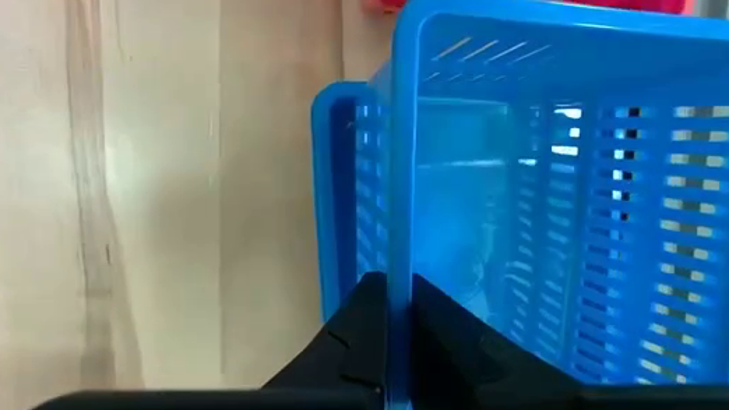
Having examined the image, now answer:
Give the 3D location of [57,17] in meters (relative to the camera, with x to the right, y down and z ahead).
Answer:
(-0.116, -0.071, 0.170)

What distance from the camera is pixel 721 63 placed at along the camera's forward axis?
124 mm

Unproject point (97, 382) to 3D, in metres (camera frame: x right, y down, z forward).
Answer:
(-0.113, 0.075, 0.186)

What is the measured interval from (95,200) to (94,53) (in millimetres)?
57

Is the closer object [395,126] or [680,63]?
[395,126]

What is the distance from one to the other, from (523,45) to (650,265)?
0.09 metres

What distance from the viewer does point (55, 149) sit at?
17.4cm

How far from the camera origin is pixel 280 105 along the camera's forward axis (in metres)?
0.20

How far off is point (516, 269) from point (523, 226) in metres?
0.02

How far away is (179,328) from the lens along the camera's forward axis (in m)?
0.19

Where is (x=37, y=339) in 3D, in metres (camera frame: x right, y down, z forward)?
(-0.132, 0.054, 0.178)

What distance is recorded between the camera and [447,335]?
2.82 inches

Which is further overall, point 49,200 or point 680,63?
point 49,200

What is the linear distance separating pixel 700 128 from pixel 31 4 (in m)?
0.23

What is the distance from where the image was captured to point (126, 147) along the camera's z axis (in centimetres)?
18.2

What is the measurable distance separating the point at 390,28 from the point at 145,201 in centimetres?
13.1

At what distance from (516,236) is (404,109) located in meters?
0.13

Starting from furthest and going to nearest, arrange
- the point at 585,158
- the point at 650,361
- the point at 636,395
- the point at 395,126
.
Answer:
1. the point at 585,158
2. the point at 650,361
3. the point at 395,126
4. the point at 636,395

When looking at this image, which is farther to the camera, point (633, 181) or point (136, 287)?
point (136, 287)

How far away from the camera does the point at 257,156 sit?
197mm

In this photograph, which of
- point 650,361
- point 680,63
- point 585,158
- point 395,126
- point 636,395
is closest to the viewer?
point 636,395

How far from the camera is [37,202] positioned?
174mm

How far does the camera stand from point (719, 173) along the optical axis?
0.435 feet
